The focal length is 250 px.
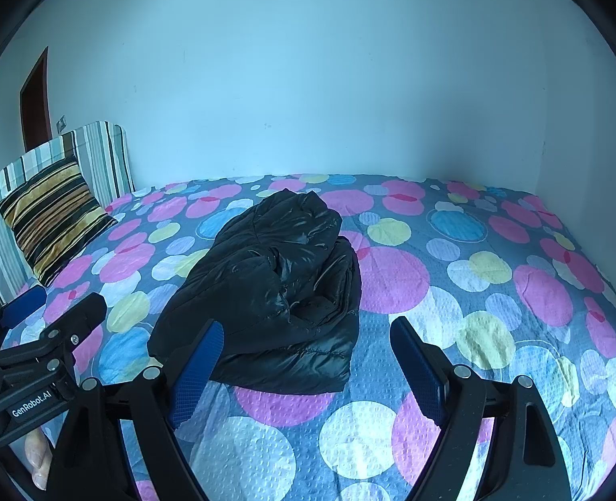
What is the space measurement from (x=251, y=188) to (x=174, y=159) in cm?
46.2

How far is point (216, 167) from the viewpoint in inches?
36.04

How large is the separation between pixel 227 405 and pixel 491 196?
2.978ft

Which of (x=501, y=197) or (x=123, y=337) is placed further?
(x=501, y=197)

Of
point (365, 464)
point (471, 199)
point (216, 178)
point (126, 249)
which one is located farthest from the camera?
point (216, 178)

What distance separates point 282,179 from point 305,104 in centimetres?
27.7

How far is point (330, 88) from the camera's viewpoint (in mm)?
686

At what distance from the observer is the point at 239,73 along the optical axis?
68.9cm

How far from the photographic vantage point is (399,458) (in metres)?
0.161

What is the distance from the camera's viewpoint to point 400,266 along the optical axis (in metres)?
0.422

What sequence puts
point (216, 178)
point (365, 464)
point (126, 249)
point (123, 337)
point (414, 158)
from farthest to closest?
1. point (216, 178)
2. point (414, 158)
3. point (126, 249)
4. point (123, 337)
5. point (365, 464)

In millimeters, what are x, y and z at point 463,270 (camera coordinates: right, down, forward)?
(287, 35, 391)

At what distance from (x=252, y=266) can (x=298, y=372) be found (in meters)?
0.118

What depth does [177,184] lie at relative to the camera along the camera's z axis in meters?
0.955

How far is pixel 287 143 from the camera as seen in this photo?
32.30 inches

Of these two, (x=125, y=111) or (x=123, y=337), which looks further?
(x=125, y=111)

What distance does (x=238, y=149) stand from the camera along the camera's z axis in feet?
2.820

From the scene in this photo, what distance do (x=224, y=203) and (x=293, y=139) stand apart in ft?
1.091

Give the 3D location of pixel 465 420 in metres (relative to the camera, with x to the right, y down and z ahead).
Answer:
(0.046, 0.049, 0.047)

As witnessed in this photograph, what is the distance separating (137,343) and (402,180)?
0.837m

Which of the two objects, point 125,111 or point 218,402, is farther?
point 125,111

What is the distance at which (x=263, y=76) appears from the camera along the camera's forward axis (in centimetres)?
69.0

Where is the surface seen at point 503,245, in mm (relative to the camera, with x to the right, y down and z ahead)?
(452, -15, 437)
